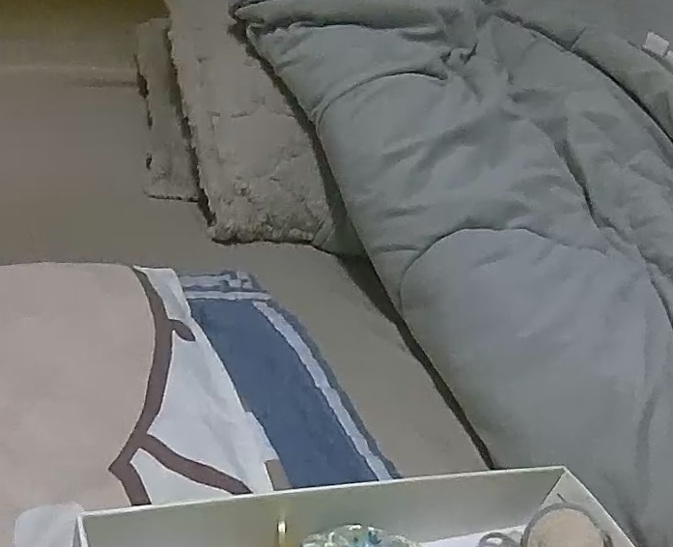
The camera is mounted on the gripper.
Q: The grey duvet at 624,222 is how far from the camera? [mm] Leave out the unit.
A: 612
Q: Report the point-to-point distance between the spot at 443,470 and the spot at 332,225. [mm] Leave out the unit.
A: 326
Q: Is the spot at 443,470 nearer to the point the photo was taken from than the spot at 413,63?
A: yep
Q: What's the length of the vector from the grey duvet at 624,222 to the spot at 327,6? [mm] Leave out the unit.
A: 352
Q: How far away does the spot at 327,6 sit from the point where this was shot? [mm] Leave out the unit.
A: 709
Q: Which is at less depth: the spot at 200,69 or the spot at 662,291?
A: spot at 662,291
